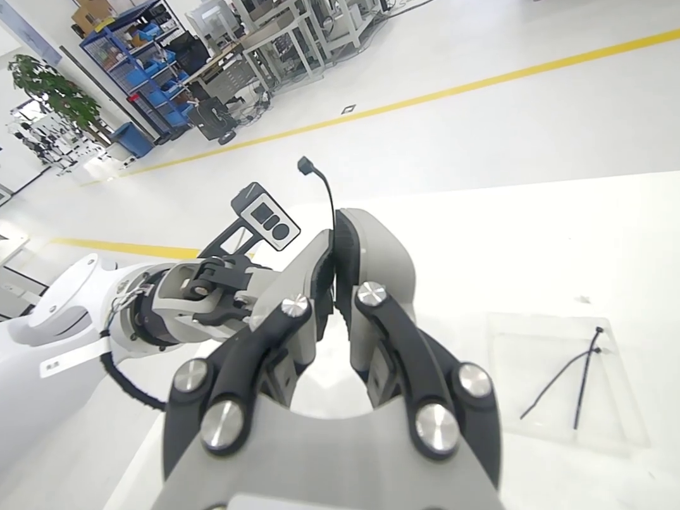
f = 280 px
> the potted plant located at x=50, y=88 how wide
I'd put it at 0.529 m.
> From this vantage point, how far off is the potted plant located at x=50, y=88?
Somewhere near 4.177 m.
